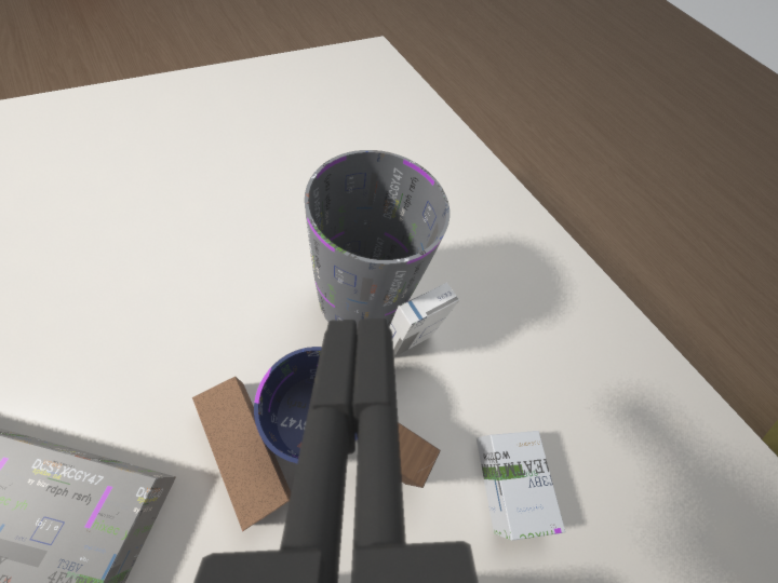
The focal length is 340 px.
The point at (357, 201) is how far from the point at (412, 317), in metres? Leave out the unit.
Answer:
0.124
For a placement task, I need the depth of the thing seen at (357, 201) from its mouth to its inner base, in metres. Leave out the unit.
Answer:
0.159
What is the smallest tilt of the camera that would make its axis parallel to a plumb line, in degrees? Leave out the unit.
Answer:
29
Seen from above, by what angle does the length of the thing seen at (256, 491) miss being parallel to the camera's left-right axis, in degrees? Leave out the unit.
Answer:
58
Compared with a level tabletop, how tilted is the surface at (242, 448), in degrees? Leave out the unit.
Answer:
0
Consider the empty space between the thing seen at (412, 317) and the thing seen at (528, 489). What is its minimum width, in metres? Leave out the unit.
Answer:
0.111
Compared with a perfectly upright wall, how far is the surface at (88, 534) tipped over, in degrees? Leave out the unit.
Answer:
90
